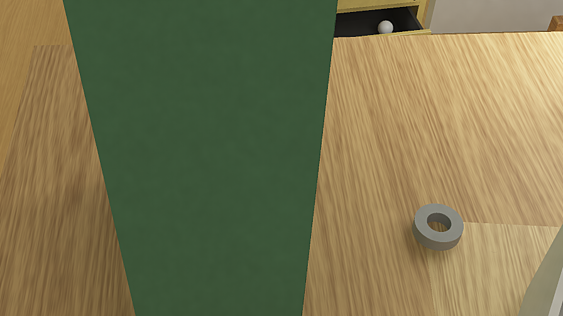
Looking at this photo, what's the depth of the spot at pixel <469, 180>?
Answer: approximately 959mm
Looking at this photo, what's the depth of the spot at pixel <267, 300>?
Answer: approximately 642mm
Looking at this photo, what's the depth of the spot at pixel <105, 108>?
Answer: approximately 426mm
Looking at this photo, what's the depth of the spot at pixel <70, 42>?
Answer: approximately 2174mm
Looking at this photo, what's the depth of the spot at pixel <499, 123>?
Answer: approximately 1044mm
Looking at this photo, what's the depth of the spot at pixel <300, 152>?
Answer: approximately 502mm
